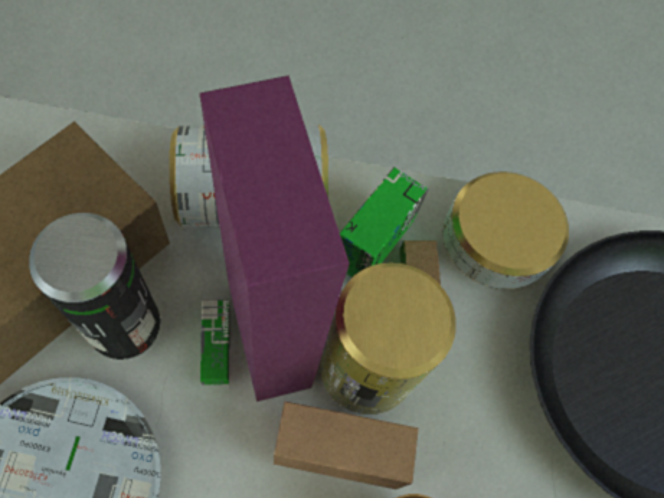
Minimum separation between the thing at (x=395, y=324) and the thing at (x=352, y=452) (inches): 0.4
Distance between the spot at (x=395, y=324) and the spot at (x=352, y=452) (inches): 3.6
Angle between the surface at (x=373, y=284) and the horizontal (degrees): 0
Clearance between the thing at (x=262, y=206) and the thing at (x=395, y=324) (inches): 0.3
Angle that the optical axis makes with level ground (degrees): 66
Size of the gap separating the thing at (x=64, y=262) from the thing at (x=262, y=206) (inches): 2.1
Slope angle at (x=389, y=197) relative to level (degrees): 0
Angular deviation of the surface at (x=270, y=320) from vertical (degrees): 0
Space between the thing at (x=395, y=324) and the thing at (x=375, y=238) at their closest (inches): 1.2
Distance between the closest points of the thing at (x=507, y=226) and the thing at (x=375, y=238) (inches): 0.9
